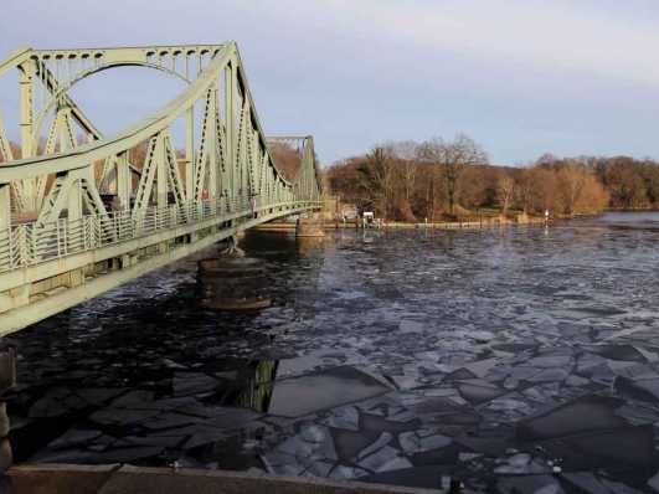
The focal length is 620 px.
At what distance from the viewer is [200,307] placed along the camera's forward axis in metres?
22.3

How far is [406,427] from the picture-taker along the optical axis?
33.3 ft

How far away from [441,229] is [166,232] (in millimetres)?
59933

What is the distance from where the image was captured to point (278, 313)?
2104 cm

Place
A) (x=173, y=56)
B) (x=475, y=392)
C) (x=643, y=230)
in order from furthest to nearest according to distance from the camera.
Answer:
(x=643, y=230) > (x=173, y=56) > (x=475, y=392)

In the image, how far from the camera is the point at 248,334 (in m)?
17.8

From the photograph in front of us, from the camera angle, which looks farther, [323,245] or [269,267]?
[323,245]

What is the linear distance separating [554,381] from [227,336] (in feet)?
29.1

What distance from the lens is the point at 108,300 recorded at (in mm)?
23187

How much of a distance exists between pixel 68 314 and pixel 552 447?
16.0 meters

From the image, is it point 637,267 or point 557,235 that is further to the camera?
point 557,235

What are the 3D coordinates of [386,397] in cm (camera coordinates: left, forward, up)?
(-107, 1164, -283)

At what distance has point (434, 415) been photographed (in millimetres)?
10696

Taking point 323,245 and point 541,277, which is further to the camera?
point 323,245

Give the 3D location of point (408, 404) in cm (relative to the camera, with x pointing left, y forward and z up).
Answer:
(-144, 1128, -285)

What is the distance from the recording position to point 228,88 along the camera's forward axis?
2671 cm

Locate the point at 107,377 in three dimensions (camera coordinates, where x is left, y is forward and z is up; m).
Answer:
(4.72, 13.30, -2.79)

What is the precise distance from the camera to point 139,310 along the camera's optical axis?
21.4 metres

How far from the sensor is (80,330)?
59.0 ft

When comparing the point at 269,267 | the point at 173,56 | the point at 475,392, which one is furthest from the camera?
the point at 269,267

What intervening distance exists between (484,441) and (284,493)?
4.25 metres

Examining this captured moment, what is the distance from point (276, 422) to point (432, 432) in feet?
8.48

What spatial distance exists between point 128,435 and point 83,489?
3443mm
